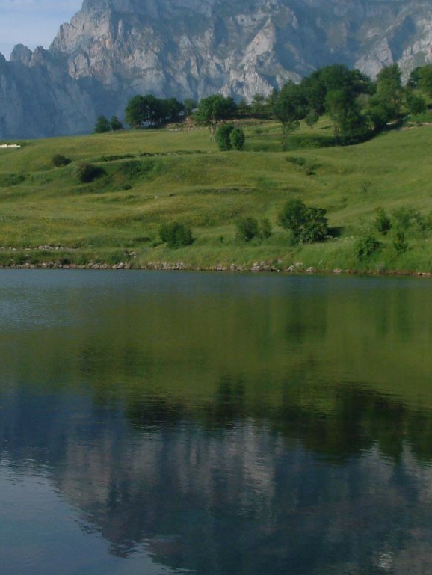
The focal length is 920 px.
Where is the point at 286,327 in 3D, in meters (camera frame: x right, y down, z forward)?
(3.12, 1.76, 41.65)

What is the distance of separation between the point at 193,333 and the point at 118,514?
23516mm

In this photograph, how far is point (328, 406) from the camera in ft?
80.0

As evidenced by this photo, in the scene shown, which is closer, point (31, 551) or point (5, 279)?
point (31, 551)

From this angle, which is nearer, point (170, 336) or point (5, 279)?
point (170, 336)

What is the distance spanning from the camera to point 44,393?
84.5 ft

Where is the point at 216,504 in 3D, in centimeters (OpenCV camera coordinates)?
(-1, 369, 1627)

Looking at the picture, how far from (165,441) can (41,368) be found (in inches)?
423

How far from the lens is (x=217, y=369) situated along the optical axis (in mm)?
30418

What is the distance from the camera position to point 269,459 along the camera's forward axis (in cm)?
1918

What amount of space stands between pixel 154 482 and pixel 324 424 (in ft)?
20.0

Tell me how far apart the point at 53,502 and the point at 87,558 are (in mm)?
2704

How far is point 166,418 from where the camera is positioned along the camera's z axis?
895 inches

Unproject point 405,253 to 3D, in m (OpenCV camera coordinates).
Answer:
(15.92, -2.97, 78.55)

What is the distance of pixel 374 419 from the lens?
22974 mm

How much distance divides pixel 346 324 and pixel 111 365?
49.6 ft

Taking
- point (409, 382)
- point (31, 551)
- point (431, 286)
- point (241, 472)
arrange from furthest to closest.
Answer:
1. point (431, 286)
2. point (409, 382)
3. point (241, 472)
4. point (31, 551)

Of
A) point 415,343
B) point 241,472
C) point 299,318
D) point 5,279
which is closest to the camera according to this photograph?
point 241,472

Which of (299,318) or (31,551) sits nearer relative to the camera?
(31,551)

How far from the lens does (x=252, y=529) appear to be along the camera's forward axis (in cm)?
1507

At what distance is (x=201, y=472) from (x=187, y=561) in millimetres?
4387

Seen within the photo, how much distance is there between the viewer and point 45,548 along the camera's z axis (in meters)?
14.1

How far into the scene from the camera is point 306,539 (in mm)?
14700
